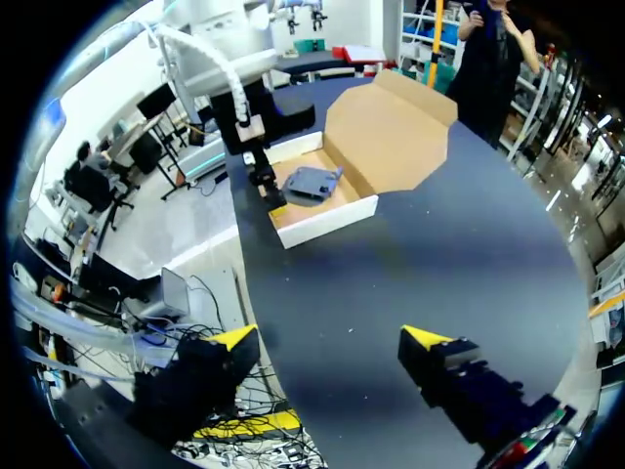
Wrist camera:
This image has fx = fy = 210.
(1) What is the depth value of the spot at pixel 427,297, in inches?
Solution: Close to 9.4 inches.
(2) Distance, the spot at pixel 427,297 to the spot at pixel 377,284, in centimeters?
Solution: Roughly 7.0 centimeters in a straight line.
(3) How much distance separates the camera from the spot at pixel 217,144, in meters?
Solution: 1.313 meters or so.
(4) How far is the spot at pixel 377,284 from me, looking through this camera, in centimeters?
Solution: Maybe 25.3 centimeters.
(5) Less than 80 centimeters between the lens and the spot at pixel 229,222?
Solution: No
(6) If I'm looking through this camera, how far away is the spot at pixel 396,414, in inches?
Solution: Estimated at 6.9 inches.
